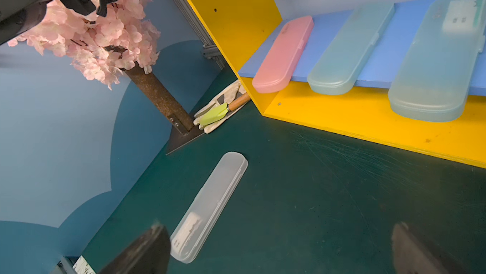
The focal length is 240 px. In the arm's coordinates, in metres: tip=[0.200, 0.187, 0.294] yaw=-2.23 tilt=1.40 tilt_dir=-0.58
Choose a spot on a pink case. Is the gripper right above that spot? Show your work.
Pink case: pixel (273, 75)
Where the gripper would land: below the picture
Offset right in the picture ~ -0.061 m
Offset up in the picture ~ 0.337 m
Picture right, in the arm's axes = (cos(yaw), sin(yaw)) = (cos(-2.23), sin(-2.23)) = (-0.612, -0.790)
Picture up, in the arm's axes = (-sin(yaw), cos(yaw)) = (0.790, -0.612)
Move = offset right * picture right + offset up * picture up = -0.061 * (-0.612, -0.790) + 0.337 * (0.790, -0.612) = (0.304, -0.158) m
Goal = tip + move = (0.200, 0.187) + (0.304, -0.158) = (0.504, 0.029) m
Distance to move = sqrt(0.304**2 + (-0.158)**2) = 0.343 m
Lined up (within 0.02 m)? 0.343 >= 0.02, so no
